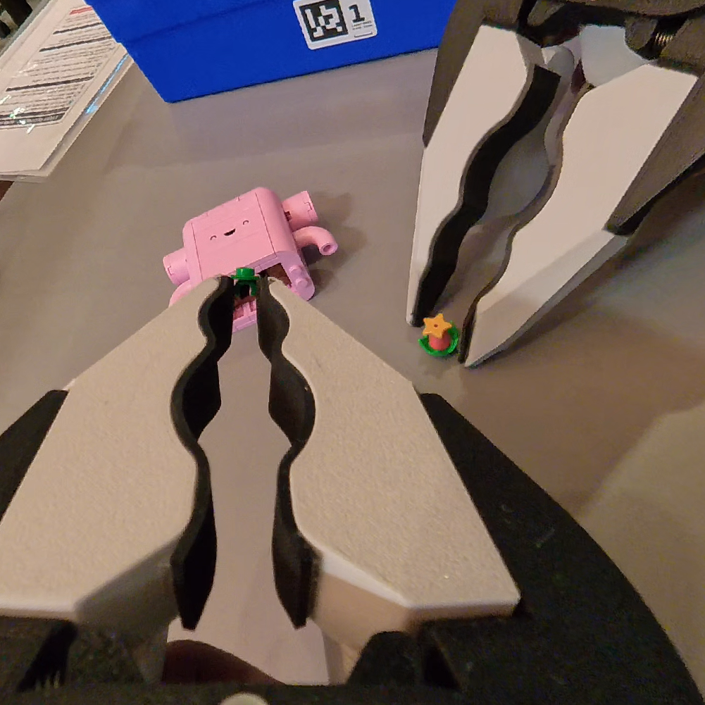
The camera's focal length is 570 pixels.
How far into the scene is the surface at <610, 644>, counting from the camera? ~6.7 cm
How far into the scene is the surface at <184, 326>, counting from the camera? ~10.9 cm
How far into the scene is the surface at <687, 72>, counting from the camera? ~15.8 cm
How far into the scene is the surface at <597, 627>, counting from the camera? ~6.9 cm
How far into the scene is the surface at <154, 484>, counting from the camera? ~7.5 cm
How far into the scene is the surface at <522, 253>, counting from the camera? ~18.7 cm
Quick one: depth of the surface at <615, 337>? ~21.1 cm
How far from the surface at <154, 484> is the surface at <610, 644>? ~5.6 cm
